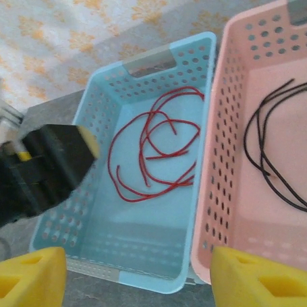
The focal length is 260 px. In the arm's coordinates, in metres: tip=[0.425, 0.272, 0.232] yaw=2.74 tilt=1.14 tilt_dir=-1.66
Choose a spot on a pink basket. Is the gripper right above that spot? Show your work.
Pink basket: at (216, 135)
Spot straight below the gripper: (264, 305)
Gap right in the picture ≈ 0.006 m (as if seen from straight overhead; perspective puts the point's pixel left of the landing spot)
Gap up in the picture ≈ 0.145 m
Picture right, in the arm's axes = (cos(yaw), sin(yaw)) = (cos(2.74), sin(2.74)) = (-0.920, 0.391)
Picture up, in the arm's axes = (-sin(yaw), cos(yaw)) = (-0.391, -0.920)
Move = gap right × picture right + gap up × picture up = 0.006 × (-0.920, 0.391) + 0.145 × (-0.391, -0.920) = (-0.062, -0.131) m
New position = tip + move = (0.425, 0.272) + (-0.062, -0.131) = (0.363, 0.141) m
Length of the move = √((-0.062)² + (-0.131)²) = 0.145 m
Lined up (within 0.02 m)? 0.145 ≥ 0.02, so no
